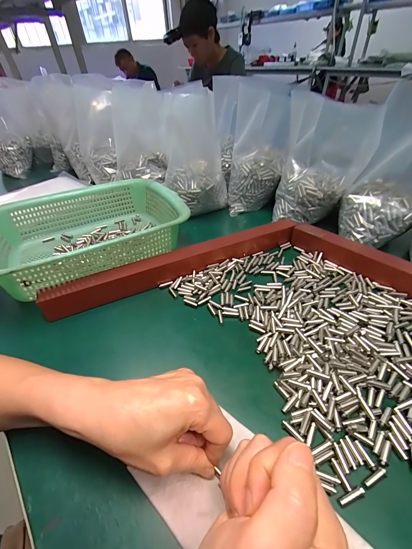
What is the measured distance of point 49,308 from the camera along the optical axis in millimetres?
314

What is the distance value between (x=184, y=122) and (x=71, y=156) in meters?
0.36

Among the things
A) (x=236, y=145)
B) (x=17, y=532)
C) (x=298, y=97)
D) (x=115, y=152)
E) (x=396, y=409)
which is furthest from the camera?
(x=115, y=152)

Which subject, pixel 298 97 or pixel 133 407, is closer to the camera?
pixel 133 407

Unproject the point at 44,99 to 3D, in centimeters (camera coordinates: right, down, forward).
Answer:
(-40.8, -44.3, 63.2)

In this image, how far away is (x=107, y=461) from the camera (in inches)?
8.37

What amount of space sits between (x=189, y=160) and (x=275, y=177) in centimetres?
22.9

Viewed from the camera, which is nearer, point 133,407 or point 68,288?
point 133,407

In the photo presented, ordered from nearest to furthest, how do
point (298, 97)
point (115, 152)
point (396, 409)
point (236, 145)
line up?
point (396, 409), point (298, 97), point (236, 145), point (115, 152)

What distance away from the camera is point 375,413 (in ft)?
0.75

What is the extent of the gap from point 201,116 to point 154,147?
0.414 ft

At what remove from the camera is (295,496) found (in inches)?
4.07

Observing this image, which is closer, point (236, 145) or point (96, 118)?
point (236, 145)

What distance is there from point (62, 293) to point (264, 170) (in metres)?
0.41

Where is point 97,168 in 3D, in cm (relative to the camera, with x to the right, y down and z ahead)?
(-26.2, -25.5, 60.4)

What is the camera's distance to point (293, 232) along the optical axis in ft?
1.39

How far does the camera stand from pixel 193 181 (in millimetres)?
478

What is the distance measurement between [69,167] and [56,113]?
134 millimetres

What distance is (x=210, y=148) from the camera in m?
0.58

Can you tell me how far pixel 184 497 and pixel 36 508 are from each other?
112mm

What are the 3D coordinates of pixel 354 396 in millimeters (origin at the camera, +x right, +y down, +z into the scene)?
(140, 114, 235)

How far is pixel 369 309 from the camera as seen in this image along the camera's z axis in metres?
0.32

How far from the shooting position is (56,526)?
0.595ft
